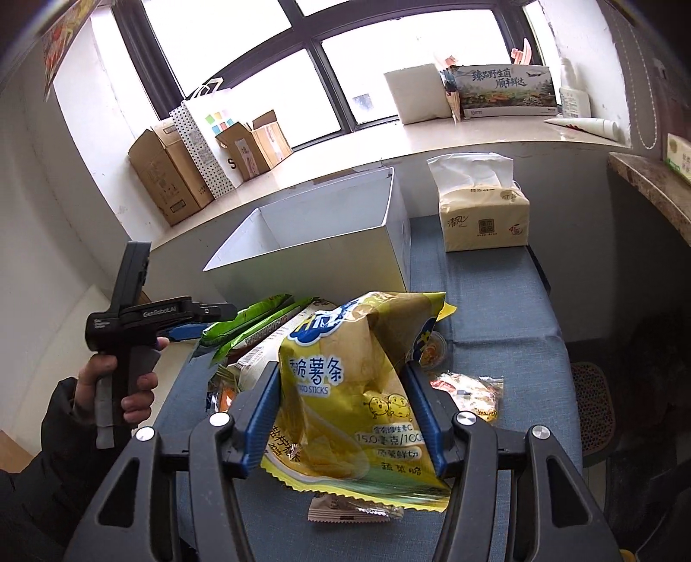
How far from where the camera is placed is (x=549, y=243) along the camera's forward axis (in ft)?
1.382

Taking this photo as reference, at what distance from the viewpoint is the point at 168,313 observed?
0.202 m

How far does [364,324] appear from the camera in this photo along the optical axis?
0.303ft

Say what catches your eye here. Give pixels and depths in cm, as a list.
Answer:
- blue cloth (497, 303): 28.1 cm

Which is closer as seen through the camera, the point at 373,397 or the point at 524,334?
the point at 373,397

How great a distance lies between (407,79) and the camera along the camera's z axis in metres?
0.541

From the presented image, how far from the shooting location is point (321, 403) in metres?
0.089

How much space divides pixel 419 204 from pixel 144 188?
1.023 metres

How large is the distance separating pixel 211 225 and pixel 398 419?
2.259ft

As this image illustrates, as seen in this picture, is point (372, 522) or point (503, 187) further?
point (503, 187)

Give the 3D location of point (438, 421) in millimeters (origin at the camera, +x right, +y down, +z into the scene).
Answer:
(30, 37, 72)

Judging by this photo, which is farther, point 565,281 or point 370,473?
point 565,281

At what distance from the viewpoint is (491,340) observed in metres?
0.252

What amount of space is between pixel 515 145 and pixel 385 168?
24.1 centimetres

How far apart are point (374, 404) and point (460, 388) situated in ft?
0.526

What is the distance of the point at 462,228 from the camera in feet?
1.110

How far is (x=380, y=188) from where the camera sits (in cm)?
42.5

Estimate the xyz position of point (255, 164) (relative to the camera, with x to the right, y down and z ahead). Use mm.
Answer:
(-290, -466, 798)
